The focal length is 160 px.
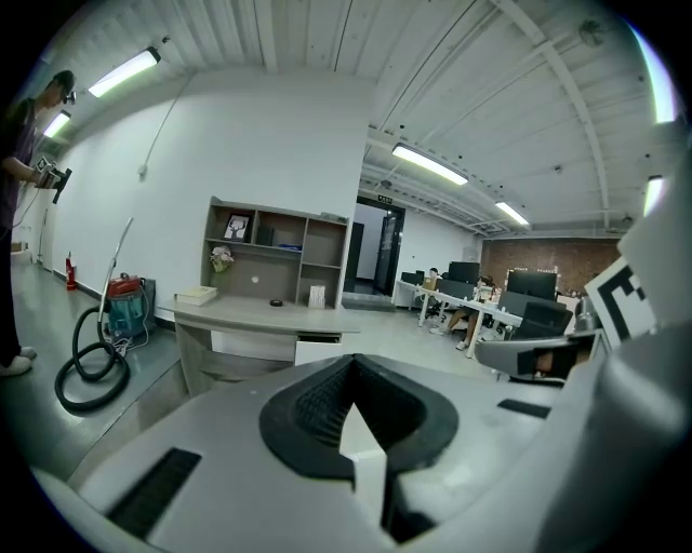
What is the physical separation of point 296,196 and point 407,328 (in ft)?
8.961

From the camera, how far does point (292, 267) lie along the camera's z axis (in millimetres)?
1079

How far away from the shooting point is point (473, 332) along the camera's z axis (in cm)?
221.3

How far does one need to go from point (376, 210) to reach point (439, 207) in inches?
65.78

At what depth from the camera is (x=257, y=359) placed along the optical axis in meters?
0.941

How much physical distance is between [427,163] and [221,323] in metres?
2.518

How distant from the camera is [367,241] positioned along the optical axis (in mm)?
4263

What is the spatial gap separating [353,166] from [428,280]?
8.271ft

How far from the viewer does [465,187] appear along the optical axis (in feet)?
8.408

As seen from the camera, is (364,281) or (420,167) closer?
(420,167)

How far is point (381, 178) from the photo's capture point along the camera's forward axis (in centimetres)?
280.4

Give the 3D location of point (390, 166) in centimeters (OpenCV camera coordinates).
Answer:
(77.7, -198.9, 258.5)

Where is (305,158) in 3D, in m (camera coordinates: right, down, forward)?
(-0.305, -0.856, 1.010)

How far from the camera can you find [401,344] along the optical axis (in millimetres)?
2175

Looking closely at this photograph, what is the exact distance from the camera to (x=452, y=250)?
14.344 ft

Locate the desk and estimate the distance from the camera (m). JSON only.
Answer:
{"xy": [254, 317], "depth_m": 0.699}

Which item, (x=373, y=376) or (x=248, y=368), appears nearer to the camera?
(x=373, y=376)

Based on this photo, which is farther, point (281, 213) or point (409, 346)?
point (409, 346)
